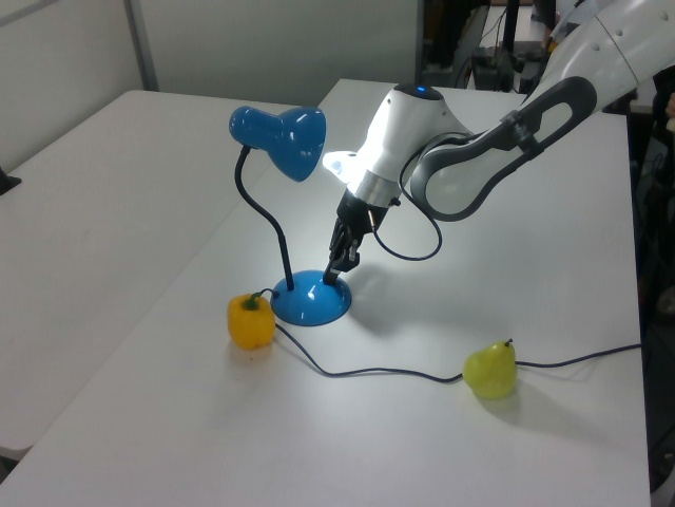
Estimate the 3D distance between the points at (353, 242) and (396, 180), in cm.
12.5
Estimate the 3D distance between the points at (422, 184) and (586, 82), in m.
0.24
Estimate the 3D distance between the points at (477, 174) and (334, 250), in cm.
29.4
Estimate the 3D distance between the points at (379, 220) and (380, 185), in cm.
7.0
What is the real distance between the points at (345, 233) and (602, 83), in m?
0.43
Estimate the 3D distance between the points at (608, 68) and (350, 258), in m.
0.44
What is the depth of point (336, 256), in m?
1.04
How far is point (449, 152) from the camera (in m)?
0.84
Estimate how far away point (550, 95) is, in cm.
79.4
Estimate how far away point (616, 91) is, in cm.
81.6
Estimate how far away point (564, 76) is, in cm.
79.8
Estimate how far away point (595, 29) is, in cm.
80.5
